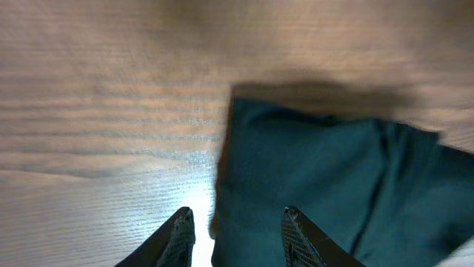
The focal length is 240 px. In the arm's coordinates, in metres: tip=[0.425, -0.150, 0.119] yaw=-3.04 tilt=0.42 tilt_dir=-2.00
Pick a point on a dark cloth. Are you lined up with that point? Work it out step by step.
Dark cloth: pixel (379, 185)
Where the gripper would land: (207, 157)
Offset right in the picture ≈ 0.126 m
Offset up in the picture ≈ -0.013 m
Picture right, in the arm's axes = (cos(yaw), sin(yaw)) = (cos(-3.04), sin(-3.04)) = (-0.995, -0.101)
Picture up, in the arm's axes = (-sin(yaw), cos(yaw)) = (0.101, -0.995)
Move = offset right * picture right + offset up * picture up = 0.126 * (-0.995, -0.101) + (-0.013) * (0.101, -0.995) = (-0.127, 0.000) m
Goal = tip + move = (0.425, -0.150) + (-0.127, 0.000) = (0.298, -0.150) m
Length of the move = sqrt((-0.127)^2 + 0.000^2) = 0.127 m
Lined up (within 0.02 m)? 0.127 >= 0.02, so no
